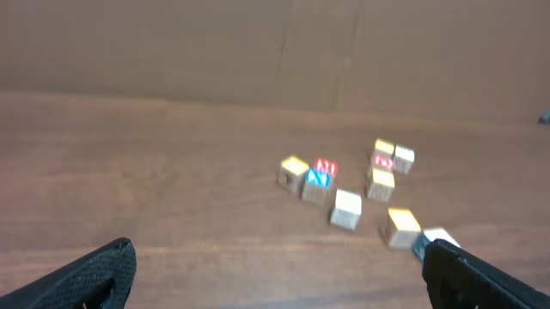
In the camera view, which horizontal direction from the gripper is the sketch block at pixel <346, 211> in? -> right
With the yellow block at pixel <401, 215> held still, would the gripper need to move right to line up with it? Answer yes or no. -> yes
